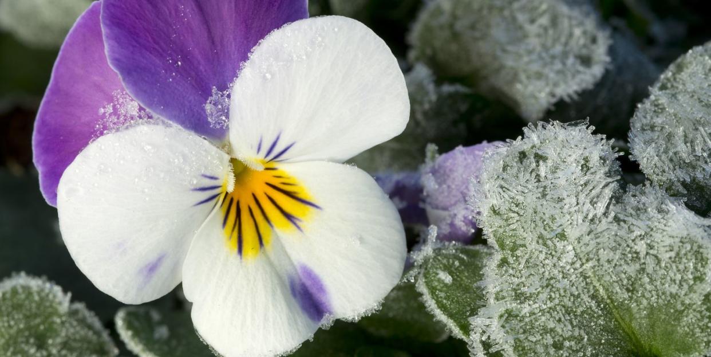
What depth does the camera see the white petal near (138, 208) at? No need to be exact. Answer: Around 10 cm.
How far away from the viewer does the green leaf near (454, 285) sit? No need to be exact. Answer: It's about 11 cm away.
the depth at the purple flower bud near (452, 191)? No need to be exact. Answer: Somewhere near 12 cm.
